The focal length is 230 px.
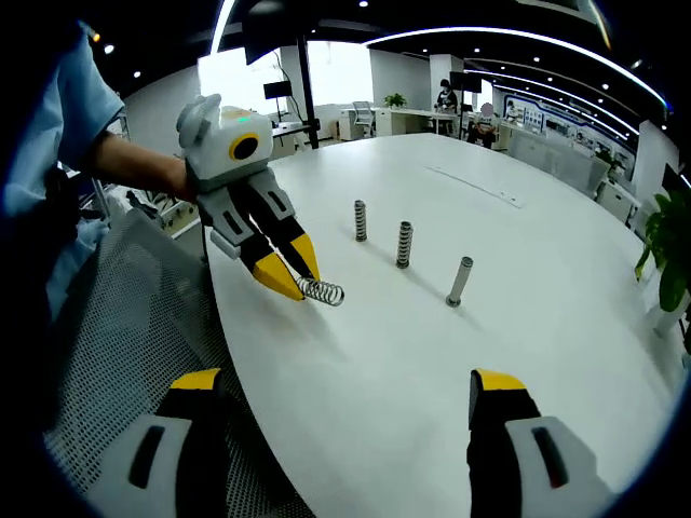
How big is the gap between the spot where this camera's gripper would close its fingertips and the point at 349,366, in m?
0.065

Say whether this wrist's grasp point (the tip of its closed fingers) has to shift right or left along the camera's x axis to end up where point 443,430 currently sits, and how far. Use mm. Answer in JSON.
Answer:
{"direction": "right", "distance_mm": 69}

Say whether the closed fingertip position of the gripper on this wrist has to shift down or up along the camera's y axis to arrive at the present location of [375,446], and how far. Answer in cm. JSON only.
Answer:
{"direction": "down", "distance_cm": 7.2}

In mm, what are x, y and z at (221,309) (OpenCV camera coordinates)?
(-153, 50, 240)

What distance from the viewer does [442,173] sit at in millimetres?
536

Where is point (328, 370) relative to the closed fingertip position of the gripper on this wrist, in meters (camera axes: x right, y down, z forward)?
(-0.022, 0.028, 0.057)

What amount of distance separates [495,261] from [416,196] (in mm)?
214

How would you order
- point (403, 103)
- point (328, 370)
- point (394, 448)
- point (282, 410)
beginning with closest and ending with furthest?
point (394, 448) → point (282, 410) → point (328, 370) → point (403, 103)

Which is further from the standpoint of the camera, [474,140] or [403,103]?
[403,103]

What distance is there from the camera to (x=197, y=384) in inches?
2.95

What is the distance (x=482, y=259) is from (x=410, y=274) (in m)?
0.111

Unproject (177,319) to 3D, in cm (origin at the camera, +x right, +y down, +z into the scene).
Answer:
(-19.5, 6.0, 19.9)

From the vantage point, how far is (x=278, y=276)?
17.9 cm

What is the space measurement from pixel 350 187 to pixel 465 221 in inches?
10.01

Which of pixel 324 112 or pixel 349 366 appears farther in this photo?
pixel 324 112

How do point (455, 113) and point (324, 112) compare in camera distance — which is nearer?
point (455, 113)

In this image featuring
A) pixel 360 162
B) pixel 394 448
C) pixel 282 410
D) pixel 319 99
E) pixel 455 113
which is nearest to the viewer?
pixel 394 448

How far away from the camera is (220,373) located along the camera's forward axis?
0.093m

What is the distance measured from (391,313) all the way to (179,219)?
3149mm

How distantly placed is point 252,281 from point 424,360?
0.222 metres

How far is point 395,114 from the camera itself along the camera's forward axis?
3156 millimetres

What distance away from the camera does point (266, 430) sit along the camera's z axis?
0.141 meters

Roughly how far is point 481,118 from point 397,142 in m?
3.737

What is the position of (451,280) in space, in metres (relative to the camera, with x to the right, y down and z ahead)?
(0.122, 0.015, 0.252)

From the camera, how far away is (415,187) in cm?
46.3

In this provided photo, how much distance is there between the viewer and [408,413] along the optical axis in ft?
0.487

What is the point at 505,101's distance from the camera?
147.31 inches
